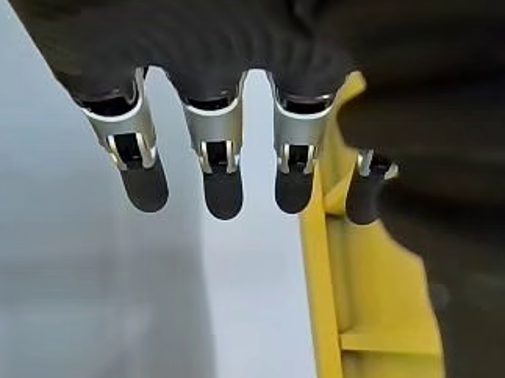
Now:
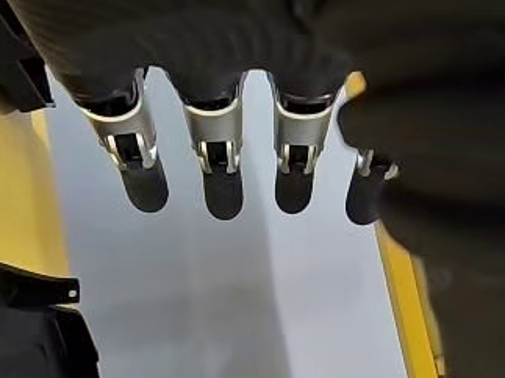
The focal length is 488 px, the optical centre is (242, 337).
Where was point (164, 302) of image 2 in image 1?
[84, 257]
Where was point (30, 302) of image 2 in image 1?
out of view
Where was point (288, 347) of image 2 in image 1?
[211, 314]
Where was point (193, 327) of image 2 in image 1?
[113, 285]
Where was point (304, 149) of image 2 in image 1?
on the gripper
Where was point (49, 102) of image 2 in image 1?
out of view
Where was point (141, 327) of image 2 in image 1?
[57, 281]
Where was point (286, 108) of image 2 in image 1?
on the gripper
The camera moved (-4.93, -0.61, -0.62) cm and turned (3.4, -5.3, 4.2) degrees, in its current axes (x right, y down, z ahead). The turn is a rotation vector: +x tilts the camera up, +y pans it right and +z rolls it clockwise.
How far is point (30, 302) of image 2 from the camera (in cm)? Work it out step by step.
In image 1: out of view, so can't triangulate
Depth: about 31.3 cm
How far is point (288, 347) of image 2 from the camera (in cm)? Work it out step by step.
In image 1: (211, 314)
Lens distortion: small
Corrected for the turn = (211, 314) rotated by (-3.4, 5.3, -4.2) degrees = (256, 344)
Disparity in x = 256 - 288 = -32 px
Pixels from centre = 256 - 242 = 14 px
Depth = (focal length * move right - pixels from centre * move ahead) / disparity = (488 * (-4.93) - 14 * (-0.62)) / (-32) = (-2405.84 - (-8.68)) / (-32) = -2397.16 / (-32) = 74.9 cm
